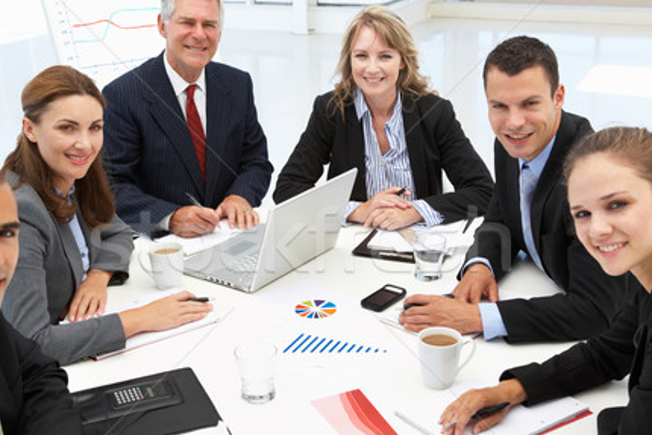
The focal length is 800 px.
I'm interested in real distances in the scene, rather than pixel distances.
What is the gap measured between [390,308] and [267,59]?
22.8 ft

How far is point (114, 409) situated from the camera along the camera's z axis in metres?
1.70

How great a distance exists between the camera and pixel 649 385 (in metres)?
1.39

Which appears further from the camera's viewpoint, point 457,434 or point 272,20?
point 272,20

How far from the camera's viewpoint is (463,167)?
10.4 ft

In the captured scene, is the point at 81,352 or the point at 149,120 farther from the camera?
the point at 149,120

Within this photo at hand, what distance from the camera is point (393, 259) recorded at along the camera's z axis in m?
2.53

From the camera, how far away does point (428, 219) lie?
2813mm

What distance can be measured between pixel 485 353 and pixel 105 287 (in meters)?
1.11

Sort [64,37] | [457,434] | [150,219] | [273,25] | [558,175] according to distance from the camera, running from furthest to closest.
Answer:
[273,25] → [64,37] → [150,219] → [558,175] → [457,434]

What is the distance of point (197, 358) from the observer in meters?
1.94

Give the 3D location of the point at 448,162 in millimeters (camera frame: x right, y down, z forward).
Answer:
(490, -219, 3232)

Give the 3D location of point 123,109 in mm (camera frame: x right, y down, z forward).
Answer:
(-812, -432, 3191)

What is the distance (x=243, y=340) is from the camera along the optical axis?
2.03 metres

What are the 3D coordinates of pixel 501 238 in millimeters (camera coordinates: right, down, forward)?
(538, 66, 2471)

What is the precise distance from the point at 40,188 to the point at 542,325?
1.38 meters

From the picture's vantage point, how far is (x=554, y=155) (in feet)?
7.71

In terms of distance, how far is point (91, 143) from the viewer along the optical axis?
224 centimetres

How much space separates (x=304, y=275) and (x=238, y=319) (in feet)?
1.13

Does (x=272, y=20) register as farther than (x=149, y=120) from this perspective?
Yes

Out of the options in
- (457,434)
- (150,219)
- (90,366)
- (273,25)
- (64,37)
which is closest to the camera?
(457,434)

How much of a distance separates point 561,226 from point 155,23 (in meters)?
2.94

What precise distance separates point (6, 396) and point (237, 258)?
3.30 feet
